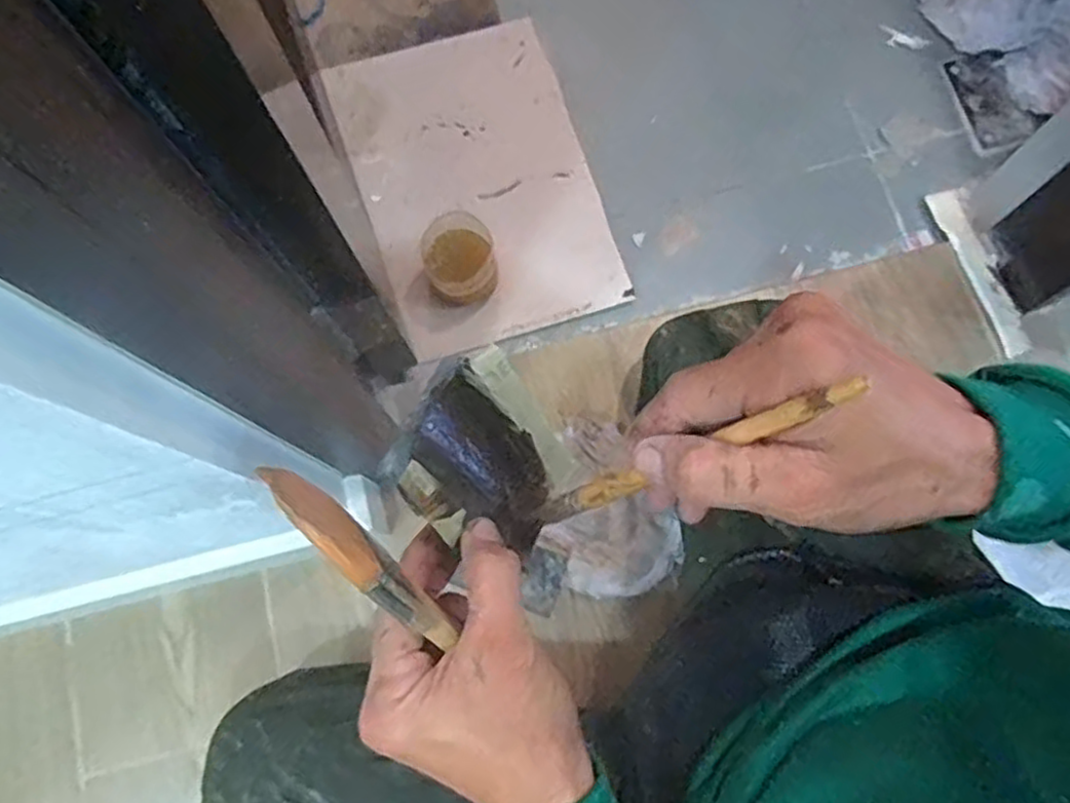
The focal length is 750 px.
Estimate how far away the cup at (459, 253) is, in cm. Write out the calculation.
Edges: (459, 211), (459, 306)
Actual size ≈ 10.3 cm
Size in the image = 306 - 211 = 95 px
Distance = focal length * actual size / size in the image = 750 * 10.3 / 95 = 81.3 cm
